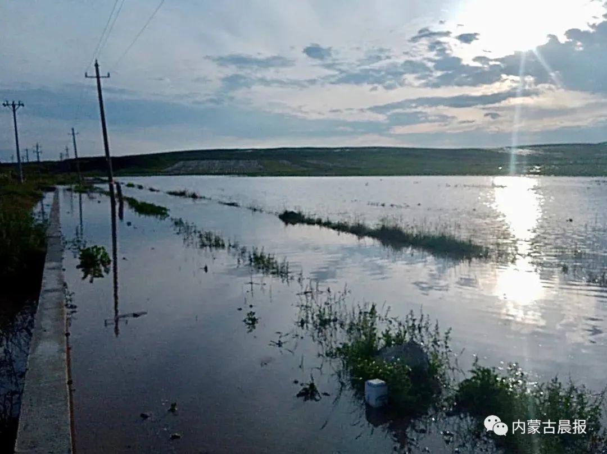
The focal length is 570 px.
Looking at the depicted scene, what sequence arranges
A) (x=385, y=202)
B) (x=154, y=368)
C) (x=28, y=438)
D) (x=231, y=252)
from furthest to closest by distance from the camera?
1. (x=385, y=202)
2. (x=231, y=252)
3. (x=154, y=368)
4. (x=28, y=438)

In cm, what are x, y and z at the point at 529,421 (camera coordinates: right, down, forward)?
(210, 181, 533)

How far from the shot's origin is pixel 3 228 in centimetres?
1175

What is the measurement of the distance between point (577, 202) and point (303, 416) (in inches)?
1504

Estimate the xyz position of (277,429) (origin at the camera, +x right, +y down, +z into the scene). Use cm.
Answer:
(-25, 193, 545)

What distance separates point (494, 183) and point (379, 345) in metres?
72.8

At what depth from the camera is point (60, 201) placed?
119 feet

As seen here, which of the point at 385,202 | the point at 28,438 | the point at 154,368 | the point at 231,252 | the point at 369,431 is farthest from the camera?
the point at 385,202

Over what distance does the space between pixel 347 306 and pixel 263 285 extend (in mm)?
2381

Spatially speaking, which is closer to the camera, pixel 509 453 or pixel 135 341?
pixel 509 453

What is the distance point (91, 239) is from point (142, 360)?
13115 millimetres

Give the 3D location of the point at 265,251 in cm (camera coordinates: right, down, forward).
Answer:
(-118, 75, 1778)

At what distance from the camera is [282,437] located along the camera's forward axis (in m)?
5.31

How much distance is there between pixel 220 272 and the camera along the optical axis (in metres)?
13.4

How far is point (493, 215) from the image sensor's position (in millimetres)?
31812

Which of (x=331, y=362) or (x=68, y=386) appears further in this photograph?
(x=331, y=362)

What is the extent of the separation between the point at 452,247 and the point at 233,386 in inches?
499

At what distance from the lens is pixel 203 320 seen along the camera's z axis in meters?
9.16

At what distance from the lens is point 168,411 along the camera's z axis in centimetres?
573

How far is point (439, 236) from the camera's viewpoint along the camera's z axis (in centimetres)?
1905

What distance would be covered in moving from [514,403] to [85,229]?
19.6 m

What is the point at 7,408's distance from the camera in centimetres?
570

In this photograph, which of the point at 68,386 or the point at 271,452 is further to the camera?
the point at 68,386
